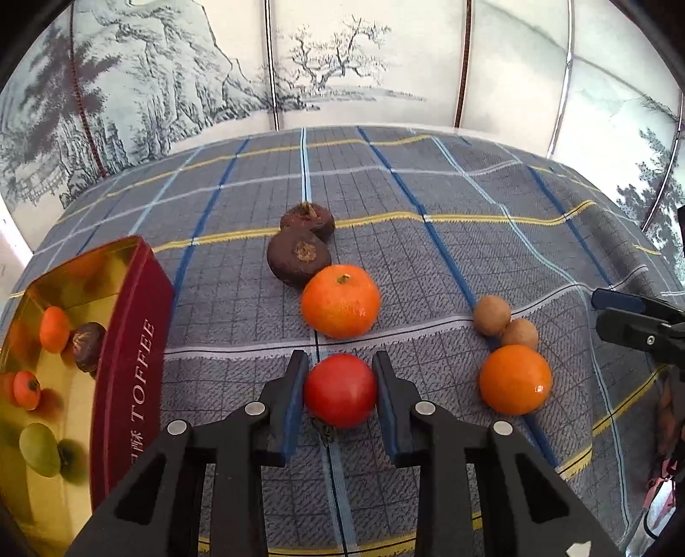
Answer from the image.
Q: How distant is the plaid cloth at (428, 256) from the dark red tin at (128, 364)? Measure in centimeters. Just the number.
A: 20.2
Q: What's the grasp width for the mandarin? Measure in centimeters. Just the number.
A: 3.9
Q: distance from the mandarin at (340, 300) to the red tomato at (340, 390)? Measure in centimeters. Just the number.
A: 4.4
Q: The red tomato and the dark brown round fruit: which is further from the camera?
A: dark brown round fruit
